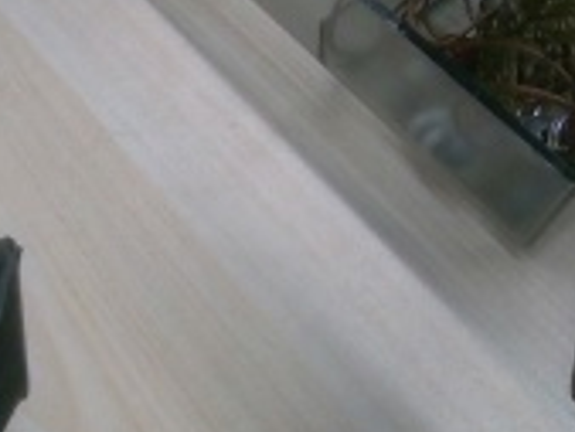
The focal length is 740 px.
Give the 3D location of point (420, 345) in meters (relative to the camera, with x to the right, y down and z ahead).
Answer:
(0.027, 0.027, 0.156)

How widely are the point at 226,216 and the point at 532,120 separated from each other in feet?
0.221

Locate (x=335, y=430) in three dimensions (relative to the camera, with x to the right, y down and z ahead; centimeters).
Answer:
(0.9, 4.3, 14.9)

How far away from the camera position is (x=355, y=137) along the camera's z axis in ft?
0.576

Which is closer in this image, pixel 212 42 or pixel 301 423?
pixel 301 423

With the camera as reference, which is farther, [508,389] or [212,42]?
[212,42]

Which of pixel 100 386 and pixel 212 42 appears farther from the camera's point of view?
pixel 212 42

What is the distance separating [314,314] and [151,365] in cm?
3.6

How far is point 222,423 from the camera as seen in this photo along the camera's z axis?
149 mm

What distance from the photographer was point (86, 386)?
15.2cm

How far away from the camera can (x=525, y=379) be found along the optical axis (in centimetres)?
15.3

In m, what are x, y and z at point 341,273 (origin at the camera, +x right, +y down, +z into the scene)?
(0.011, 0.013, 0.162)

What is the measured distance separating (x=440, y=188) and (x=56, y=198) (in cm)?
8.8

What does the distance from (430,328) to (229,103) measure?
7.1 centimetres

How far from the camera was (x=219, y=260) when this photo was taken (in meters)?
0.163

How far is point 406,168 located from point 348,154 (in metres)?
0.014

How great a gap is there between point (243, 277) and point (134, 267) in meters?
0.024

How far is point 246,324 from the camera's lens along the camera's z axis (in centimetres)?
15.7

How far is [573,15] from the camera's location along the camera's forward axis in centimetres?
14.0

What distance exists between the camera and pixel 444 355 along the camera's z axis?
0.155 meters

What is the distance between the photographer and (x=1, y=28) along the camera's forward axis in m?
0.190
